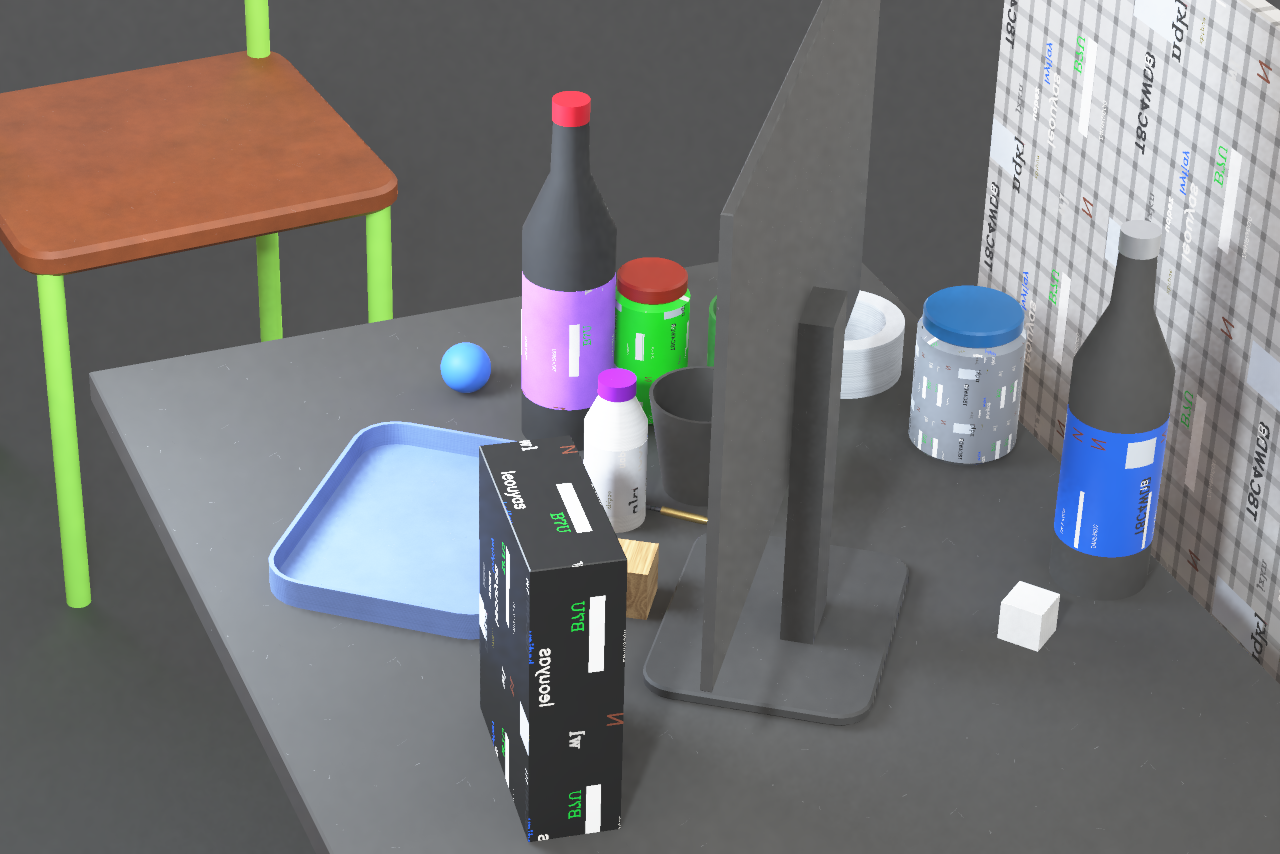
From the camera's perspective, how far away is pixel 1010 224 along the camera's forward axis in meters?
2.815

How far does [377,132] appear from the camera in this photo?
450.9 centimetres

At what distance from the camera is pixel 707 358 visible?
2495 millimetres

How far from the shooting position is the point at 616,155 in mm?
4462

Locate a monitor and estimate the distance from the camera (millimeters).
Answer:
(787, 415), 2107 millimeters

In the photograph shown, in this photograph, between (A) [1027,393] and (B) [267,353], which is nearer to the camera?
(B) [267,353]

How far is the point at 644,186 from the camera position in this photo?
437.7 cm

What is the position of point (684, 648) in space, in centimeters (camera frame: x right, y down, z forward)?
(3.3, 16.4, 221.2)

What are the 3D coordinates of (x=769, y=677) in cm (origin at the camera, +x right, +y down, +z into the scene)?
(9.5, 18.3, 218.4)

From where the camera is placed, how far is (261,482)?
7.911 feet

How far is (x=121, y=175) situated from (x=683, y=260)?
1053 mm

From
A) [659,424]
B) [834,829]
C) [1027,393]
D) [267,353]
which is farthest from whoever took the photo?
[1027,393]

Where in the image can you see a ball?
(465, 367)

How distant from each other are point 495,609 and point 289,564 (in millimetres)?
306

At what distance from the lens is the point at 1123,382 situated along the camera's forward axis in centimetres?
219.9

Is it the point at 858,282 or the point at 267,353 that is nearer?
the point at 858,282

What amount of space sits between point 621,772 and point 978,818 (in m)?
0.253

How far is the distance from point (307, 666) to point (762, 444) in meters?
0.412

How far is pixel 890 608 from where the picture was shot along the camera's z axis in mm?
2263
